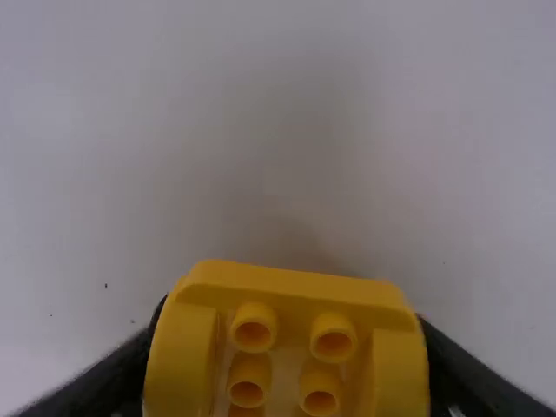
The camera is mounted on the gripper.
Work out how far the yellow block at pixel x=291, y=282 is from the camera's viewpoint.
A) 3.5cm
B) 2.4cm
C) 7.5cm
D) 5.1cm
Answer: C
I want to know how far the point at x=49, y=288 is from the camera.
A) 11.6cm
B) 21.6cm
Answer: A
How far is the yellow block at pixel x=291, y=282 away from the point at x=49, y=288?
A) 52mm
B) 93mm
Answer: B
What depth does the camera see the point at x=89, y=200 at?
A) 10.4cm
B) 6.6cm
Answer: A
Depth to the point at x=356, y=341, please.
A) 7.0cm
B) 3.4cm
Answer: A
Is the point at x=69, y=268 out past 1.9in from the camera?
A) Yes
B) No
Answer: A
